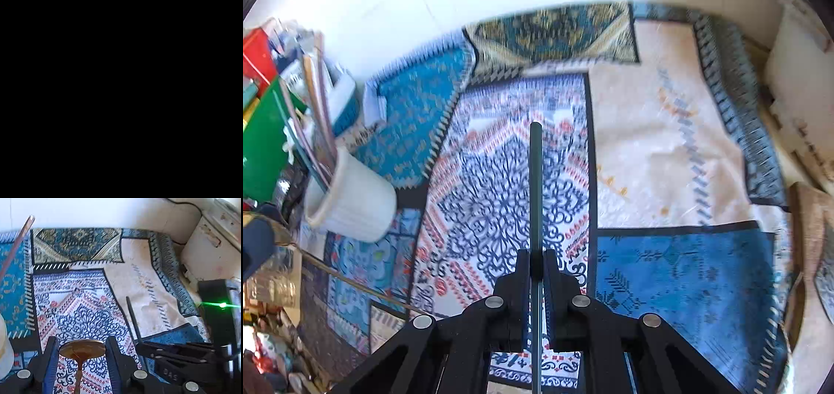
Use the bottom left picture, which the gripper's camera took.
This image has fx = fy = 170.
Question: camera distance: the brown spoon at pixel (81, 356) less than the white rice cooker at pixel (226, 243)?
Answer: yep

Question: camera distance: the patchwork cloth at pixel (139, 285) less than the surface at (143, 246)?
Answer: yep

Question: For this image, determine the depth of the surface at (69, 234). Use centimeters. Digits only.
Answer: 40.0

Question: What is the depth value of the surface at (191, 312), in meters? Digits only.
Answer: 0.445

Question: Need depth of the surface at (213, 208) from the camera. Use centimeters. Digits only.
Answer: 41.2

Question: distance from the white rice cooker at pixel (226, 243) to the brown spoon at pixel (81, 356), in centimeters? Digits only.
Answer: 45.3

